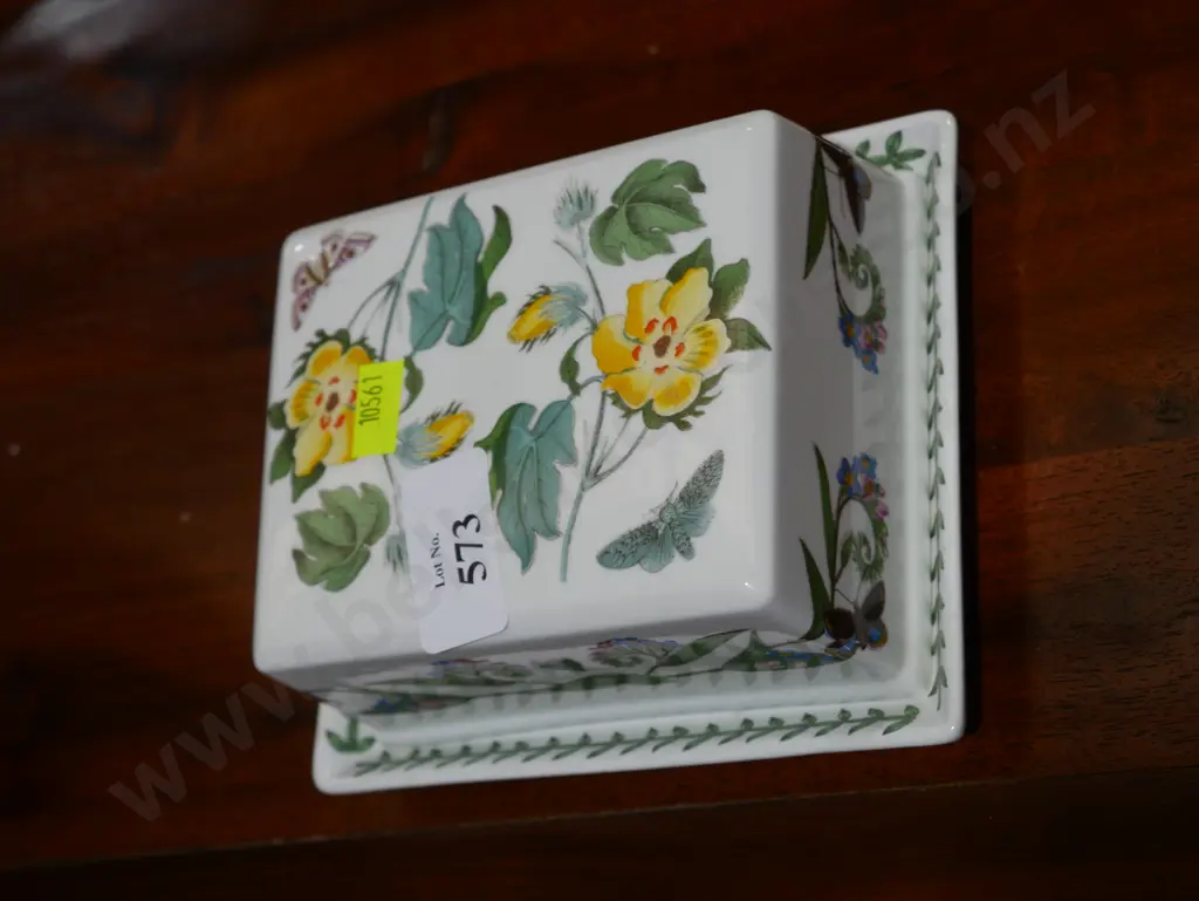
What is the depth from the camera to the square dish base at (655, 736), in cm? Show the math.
Edge pixels: (829, 133), (829, 752)
Physical span parallel to the image plane: about 16.8 cm
Span in pixels = 752 - 133 = 619 px
Focal length: about 2290 px
Depth = focal length * physical span / span in pixels = 2290 * 16.8 / 619 = 62.2 cm
